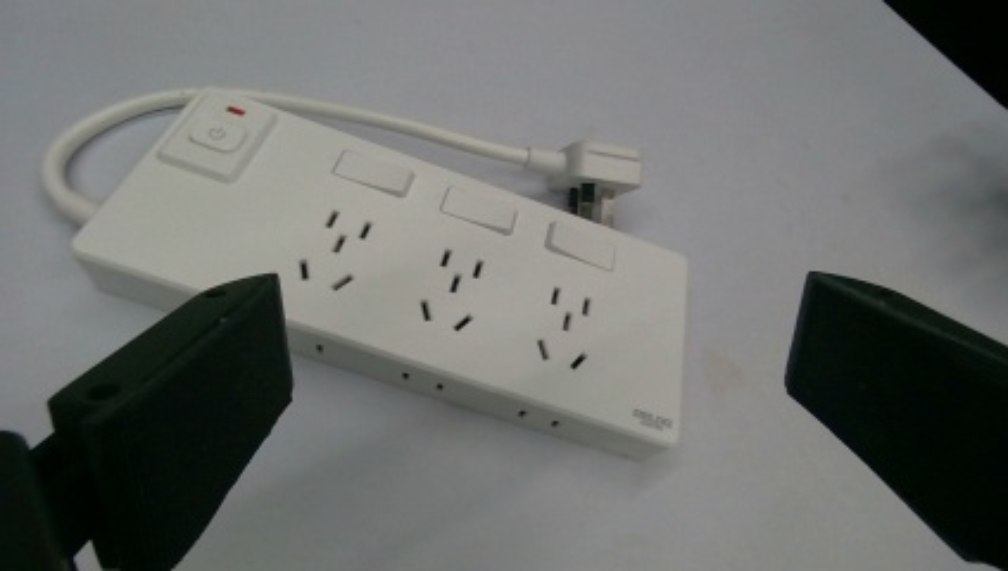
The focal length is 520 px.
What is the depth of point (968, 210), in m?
0.338
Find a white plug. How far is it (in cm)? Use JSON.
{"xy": [595, 170], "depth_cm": 22.3}
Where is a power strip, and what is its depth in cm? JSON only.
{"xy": [393, 286], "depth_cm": 18.3}
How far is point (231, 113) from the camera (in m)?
0.198
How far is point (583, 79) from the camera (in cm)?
30.1
